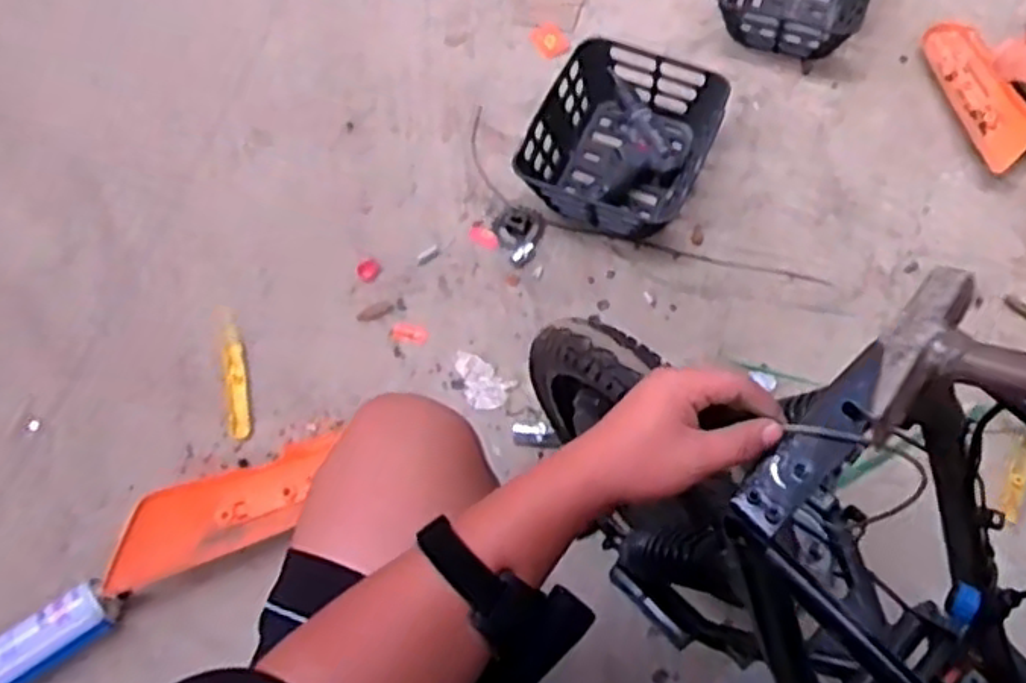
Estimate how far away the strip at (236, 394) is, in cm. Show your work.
Endpoints: (232, 334), (240, 441)
Actual size ≈ 14.8 cm
Size in pixels = √((240 - 232)² + (441 - 334)²) = 107 px
Focal length ≈ 860 px
Distance from the camera = focal length × actual size / size in pixels = 860 × 14.8 / 107 = 119.0 cm
